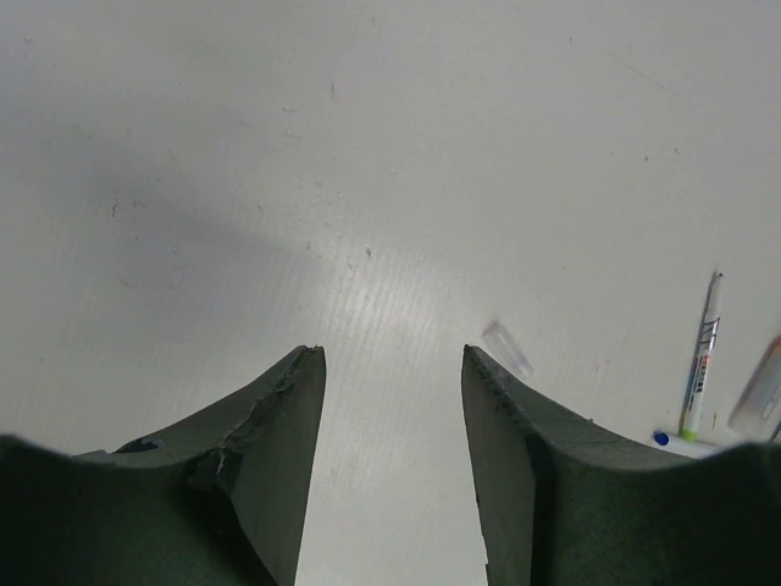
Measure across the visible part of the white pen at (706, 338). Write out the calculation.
Physical size ≈ 13.2 cm
Edges: (686, 439), (719, 273)
Apparent size = sqrt((719 - 686)^2 + (439 - 273)^2) = 169 px
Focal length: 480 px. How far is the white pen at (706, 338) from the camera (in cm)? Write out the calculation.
Distance from the camera = focal length * physical size / apparent size = 480 * 13.2 / 169 = 37.5 cm
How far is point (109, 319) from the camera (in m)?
0.243
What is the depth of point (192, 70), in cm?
23.9
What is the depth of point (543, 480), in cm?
6.6
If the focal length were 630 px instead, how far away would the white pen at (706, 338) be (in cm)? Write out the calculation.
Distance from the camera = focal length * physical size / apparent size = 630 * 13.2 / 169 = 49.2 cm
